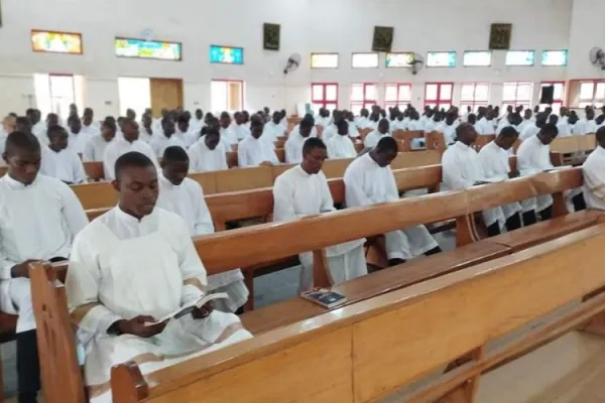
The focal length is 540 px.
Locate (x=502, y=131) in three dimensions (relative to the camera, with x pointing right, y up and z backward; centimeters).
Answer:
(220, 77, -595)

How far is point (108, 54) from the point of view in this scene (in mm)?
15180

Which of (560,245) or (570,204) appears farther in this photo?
(570,204)

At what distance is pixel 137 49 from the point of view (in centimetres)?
1584

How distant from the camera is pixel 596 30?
18.3 metres

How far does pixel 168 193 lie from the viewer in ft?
11.9

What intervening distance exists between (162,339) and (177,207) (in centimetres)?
165

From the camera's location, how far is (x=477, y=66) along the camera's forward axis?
19.9 metres

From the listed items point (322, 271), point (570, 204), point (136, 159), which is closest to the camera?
point (136, 159)

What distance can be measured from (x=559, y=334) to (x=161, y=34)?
51.0ft

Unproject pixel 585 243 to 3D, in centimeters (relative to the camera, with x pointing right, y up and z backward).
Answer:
(141, -21, -271)

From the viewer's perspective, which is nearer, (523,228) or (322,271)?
(322,271)

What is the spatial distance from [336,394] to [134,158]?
1198 millimetres

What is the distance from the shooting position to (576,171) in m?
5.12

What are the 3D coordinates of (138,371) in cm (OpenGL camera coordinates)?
(-40, -41, -131)

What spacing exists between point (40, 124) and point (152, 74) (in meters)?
5.71

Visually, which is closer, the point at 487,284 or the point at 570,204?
the point at 487,284

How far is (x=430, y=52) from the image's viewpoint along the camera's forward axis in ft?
65.7

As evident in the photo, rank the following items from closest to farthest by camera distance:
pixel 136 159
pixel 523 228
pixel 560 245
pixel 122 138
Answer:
pixel 136 159 < pixel 560 245 < pixel 523 228 < pixel 122 138

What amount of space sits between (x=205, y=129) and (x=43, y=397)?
19.6 feet

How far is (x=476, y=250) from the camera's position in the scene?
381 centimetres

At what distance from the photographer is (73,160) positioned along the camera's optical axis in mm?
6348

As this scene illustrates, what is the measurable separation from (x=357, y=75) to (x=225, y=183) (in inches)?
636
